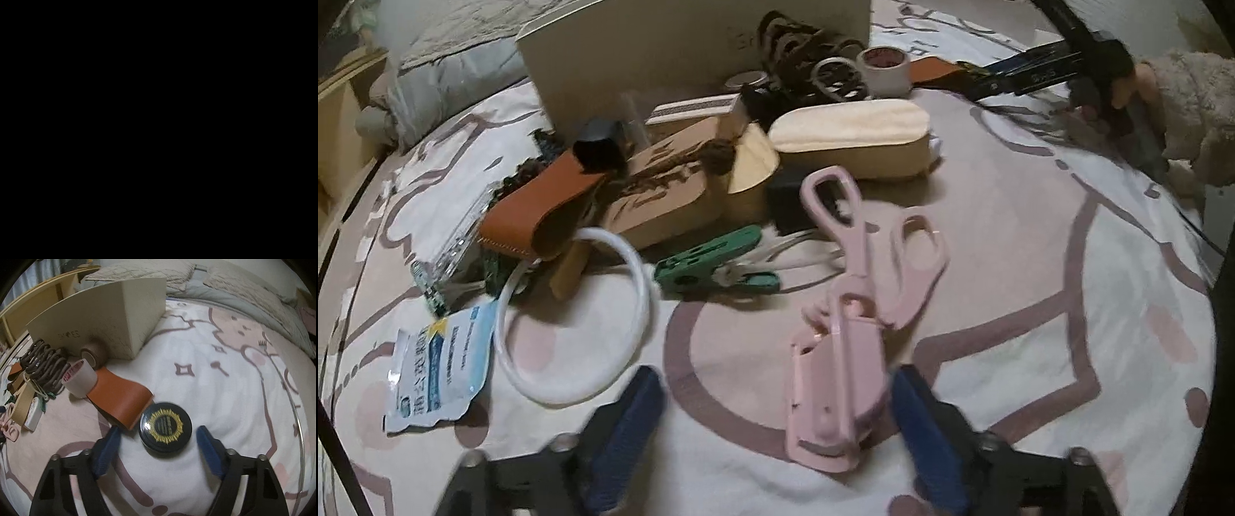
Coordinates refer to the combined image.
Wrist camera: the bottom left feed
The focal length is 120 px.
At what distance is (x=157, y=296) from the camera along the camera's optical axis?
0.635 ft

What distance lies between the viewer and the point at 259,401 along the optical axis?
5.20 inches

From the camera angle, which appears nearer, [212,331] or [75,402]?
[75,402]

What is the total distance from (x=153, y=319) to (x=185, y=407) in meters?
0.19

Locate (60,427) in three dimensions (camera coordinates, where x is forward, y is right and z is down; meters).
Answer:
(0.107, -0.118, 0.039)

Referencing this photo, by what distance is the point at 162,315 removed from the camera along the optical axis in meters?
0.27

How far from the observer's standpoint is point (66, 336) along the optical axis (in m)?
0.15

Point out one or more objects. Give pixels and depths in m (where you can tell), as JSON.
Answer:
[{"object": "tan strap", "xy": [120, 399], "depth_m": 0.112}, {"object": "tape roll", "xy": [79, 377], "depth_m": 0.113}, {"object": "brown cord coil", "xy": [45, 361]}, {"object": "black tin", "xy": [166, 427], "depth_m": 0.102}]

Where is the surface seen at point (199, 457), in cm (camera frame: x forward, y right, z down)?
(10.0, 3.8, 5.9)

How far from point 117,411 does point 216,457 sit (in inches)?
3.49

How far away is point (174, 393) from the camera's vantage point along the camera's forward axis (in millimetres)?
139

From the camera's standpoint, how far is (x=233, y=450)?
0.235 feet

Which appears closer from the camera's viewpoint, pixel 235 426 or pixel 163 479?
pixel 163 479

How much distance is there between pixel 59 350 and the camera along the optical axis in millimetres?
161

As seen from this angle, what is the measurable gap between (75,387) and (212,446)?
5.91 inches

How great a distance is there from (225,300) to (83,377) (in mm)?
751

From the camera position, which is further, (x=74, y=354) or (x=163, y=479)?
(x=74, y=354)

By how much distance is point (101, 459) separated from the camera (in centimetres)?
7.0
